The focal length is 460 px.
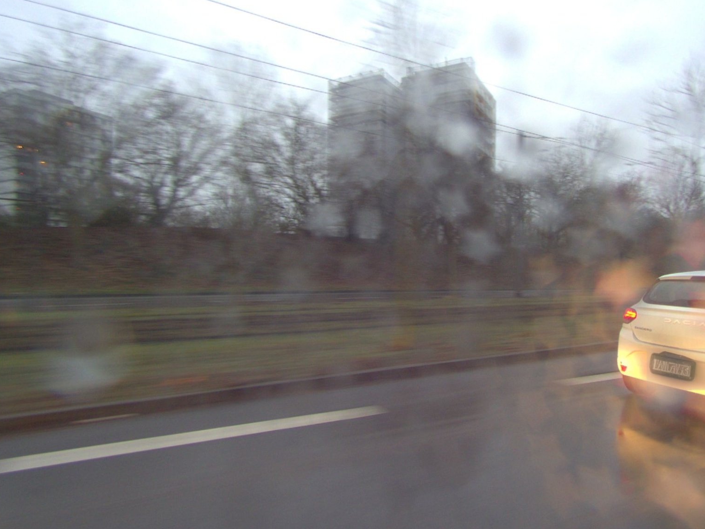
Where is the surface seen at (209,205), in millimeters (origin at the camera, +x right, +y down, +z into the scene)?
(-11722, -4662, 38649)

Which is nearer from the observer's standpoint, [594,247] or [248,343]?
[248,343]

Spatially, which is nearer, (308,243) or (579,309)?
(579,309)

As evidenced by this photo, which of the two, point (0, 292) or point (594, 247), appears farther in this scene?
point (594, 247)

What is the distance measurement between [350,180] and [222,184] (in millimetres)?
9138

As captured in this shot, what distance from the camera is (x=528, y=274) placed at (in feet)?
133

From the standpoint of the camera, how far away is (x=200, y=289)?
22965 millimetres

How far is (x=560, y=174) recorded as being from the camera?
25.9 meters

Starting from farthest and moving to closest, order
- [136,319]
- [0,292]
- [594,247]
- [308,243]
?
[594,247] → [308,243] → [0,292] → [136,319]

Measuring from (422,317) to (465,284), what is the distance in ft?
73.4

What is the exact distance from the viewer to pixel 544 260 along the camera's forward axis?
4254 centimetres

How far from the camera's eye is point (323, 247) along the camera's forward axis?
34563 millimetres

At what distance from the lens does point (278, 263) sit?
30.1m

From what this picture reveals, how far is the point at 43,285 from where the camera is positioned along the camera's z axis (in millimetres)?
21652

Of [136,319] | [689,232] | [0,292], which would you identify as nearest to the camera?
[136,319]

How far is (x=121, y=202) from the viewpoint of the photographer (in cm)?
2984

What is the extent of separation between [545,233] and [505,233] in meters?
10.1

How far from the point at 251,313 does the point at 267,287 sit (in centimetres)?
1290

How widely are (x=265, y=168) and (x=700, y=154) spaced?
25225 mm

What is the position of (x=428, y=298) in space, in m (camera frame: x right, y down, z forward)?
(3.14, 1.35, 18.57)

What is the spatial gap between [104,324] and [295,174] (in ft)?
68.9

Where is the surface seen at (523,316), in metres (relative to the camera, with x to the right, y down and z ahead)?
(4.61, 1.34, 11.98)

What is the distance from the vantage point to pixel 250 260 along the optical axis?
2947 centimetres
